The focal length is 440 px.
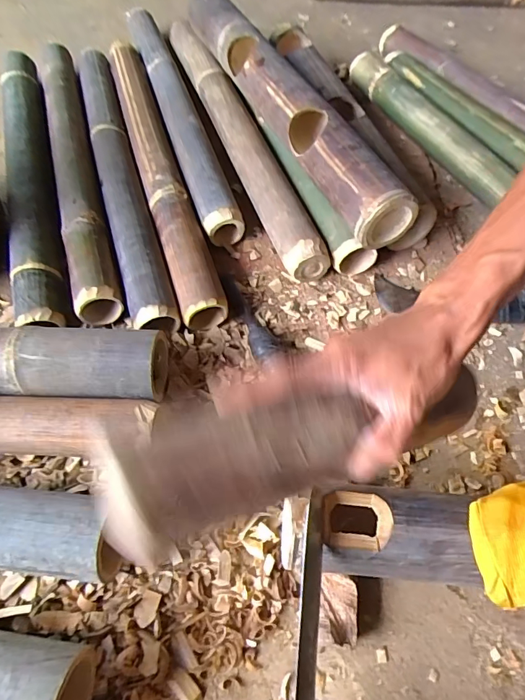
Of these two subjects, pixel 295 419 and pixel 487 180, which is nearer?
pixel 295 419

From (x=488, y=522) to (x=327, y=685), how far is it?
0.209 meters

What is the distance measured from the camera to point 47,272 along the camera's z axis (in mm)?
572

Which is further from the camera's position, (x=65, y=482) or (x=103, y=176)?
(x=103, y=176)

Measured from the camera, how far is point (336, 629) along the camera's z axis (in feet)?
1.285

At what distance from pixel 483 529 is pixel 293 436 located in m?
0.212

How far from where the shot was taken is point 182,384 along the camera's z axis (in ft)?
1.752

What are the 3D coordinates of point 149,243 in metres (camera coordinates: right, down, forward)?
(-0.149, -0.141, 0.584)

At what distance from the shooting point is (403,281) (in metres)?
0.601

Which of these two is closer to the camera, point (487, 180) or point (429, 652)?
point (429, 652)

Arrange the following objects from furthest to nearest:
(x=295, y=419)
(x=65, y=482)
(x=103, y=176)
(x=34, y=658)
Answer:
(x=103, y=176)
(x=65, y=482)
(x=34, y=658)
(x=295, y=419)

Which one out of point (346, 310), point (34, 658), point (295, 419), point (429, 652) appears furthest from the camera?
point (346, 310)

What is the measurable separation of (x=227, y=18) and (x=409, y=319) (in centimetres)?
66.9

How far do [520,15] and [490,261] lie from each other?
93.9 cm

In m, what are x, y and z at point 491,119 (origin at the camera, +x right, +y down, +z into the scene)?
(0.346, -0.348, 0.668)

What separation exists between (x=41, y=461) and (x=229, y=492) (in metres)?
0.332

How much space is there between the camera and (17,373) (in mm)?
474

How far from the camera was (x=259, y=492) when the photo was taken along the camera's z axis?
0.243 meters

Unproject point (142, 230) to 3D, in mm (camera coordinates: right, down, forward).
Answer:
(-159, -158, 589)

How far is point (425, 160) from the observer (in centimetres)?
71.4

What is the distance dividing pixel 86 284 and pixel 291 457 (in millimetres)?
392

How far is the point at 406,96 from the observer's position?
695mm

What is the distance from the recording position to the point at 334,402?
10.84 inches
